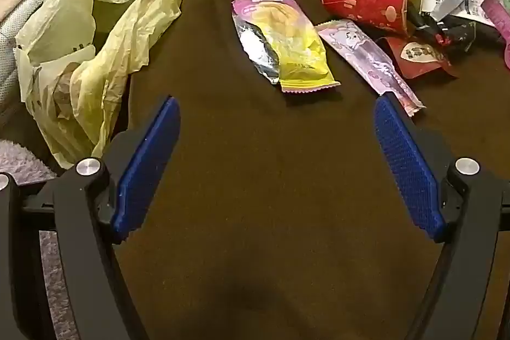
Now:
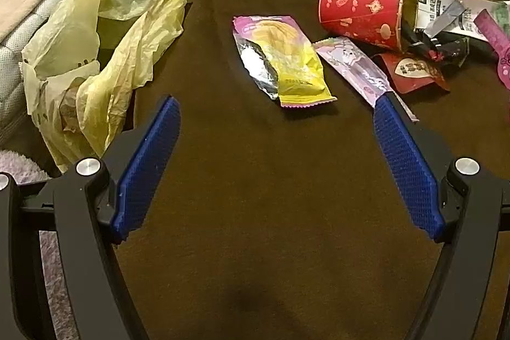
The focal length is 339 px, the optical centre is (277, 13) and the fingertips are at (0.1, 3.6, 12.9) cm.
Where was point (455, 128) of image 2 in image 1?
[463, 115]
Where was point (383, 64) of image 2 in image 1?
[388, 47]
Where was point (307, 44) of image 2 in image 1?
[309, 26]
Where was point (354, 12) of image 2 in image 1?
out of view
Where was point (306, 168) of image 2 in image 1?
[308, 156]
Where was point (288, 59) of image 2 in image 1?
[290, 42]
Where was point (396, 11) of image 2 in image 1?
out of view
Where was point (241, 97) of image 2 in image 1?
[241, 81]
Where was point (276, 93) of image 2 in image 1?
[276, 78]
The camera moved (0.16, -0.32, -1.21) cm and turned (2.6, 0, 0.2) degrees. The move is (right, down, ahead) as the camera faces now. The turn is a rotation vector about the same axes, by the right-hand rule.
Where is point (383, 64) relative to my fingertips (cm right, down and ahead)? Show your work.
In image 1: (388, 47)
Lens distortion: small
Corrected for the turn = (388, 47) rotated by (-2.6, 0, -0.2) degrees = (389, 62)
Parallax in x = 389 − 383 = 6 px, too small to triangulate
Estimated depth ≈ 28.1 cm
Right of the camera ≈ 9.1 cm
Down from the camera ≈ 4.4 cm
From the fingertips = (right, down, depth) − fingertips = (9.1, 4.4, 28.1) − (0.1, 3.6, 12.9) = (9.0, 0.8, 15.2) cm
Between the fingers? no
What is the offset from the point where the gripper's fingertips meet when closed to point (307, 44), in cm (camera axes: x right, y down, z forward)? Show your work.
In image 1: (309, 26)
Lens distortion: small
Corrected for the turn = (309, 26) rotated by (-2.6, 0, -0.2) degrees = (309, 41)
Parallax in y = 41 − 44 = -3 px, too small to triangulate
Estimated depth ≈ 28.7 cm
Right of the camera = (x − centre x) × depth / focal length = (307 − 277) × 28.7 / 339 = 2.5 cm
Down from the camera = (y − centre y) × depth / focal length = (44 − 13) × 28.7 / 339 = 2.6 cm
From the fingertips = (right, down, depth) − fingertips = (2.5, 2.6, 28.7) − (0.1, 3.6, 12.9) = (2.4, -1.0, 15.8) cm
Between the fingers? no
